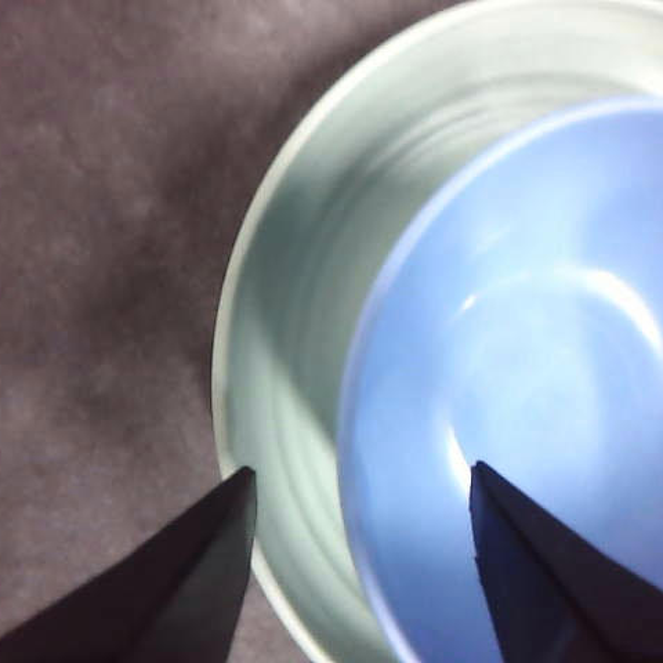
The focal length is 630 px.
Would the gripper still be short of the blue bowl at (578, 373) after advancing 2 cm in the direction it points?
yes

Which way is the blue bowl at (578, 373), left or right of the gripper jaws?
right

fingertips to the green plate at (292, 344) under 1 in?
no

